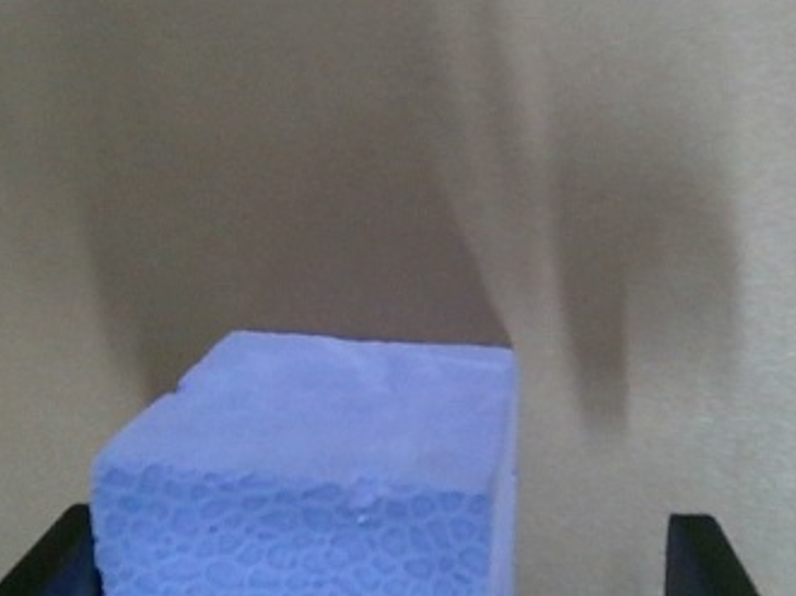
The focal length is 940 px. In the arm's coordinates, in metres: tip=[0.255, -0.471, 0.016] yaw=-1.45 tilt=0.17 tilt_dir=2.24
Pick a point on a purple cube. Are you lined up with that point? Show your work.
Purple cube: at (314, 563)
Where the gripper would land: (395, 561)
Gap right in the image ≈ -0.002 m
Gap up in the image ≈ 0.021 m
Image right, in the arm's axes = (cos(yaw), sin(yaw)) = (cos(-1.45), sin(-1.45)) = (0.121, -0.993)
Image up, in the arm's axes = (-sin(yaw), cos(yaw)) = (0.993, 0.121)
Move = gap right · image right + gap up · image up = -0.002 · (0.121, -0.993) + 0.021 · (0.993, 0.121) = (0.021, 0.005) m
New position = tip + move = (0.255, -0.471) + (0.021, 0.005) = (0.276, -0.466) m
Distance to move = √(0.021² + 0.005²) = 0.022 m
Lined up (within 0.02 m)? 0.022 ≥ 0.02, so no
